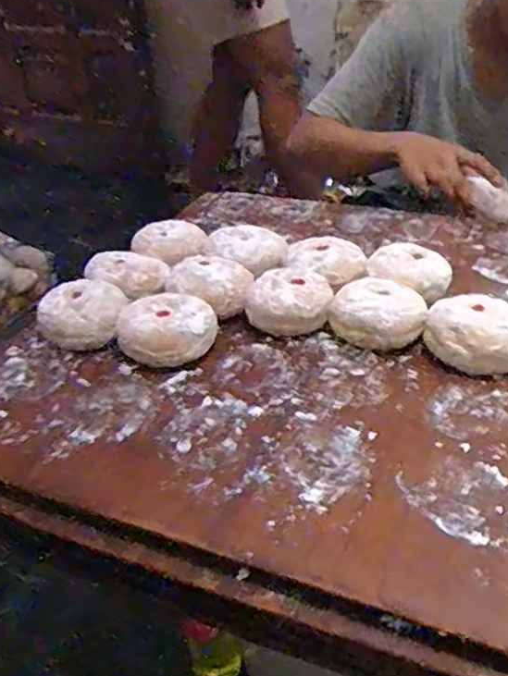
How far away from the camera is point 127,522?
39.8cm

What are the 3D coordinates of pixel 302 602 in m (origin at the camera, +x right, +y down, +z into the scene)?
(0.029, 0.157, 0.364)

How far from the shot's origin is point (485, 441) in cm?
45.1

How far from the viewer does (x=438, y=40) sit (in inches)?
41.00

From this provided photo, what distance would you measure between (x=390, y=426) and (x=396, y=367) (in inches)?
3.04

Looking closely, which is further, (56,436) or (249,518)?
(56,436)

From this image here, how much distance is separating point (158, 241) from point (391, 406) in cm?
34.4

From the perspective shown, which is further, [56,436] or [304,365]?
[304,365]

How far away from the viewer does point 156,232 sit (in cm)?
69.9

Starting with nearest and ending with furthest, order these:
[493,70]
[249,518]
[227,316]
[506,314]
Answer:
1. [249,518]
2. [506,314]
3. [227,316]
4. [493,70]

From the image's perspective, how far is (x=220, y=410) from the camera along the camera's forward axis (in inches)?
19.43

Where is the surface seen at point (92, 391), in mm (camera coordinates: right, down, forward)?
(-135, 45, 522)

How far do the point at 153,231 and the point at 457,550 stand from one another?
18.46 inches

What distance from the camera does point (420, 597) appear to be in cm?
35.0

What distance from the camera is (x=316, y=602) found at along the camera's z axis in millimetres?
363

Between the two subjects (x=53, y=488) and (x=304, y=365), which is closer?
(x=53, y=488)

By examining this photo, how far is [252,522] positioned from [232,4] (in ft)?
4.474

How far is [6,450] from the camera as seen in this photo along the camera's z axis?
18.49 inches

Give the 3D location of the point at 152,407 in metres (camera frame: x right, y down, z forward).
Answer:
(-0.082, 0.056, 0.499)

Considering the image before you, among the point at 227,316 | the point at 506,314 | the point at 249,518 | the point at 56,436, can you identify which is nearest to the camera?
the point at 249,518

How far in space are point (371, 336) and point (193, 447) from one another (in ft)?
0.599

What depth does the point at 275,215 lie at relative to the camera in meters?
0.822

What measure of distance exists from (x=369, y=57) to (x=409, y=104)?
0.337ft
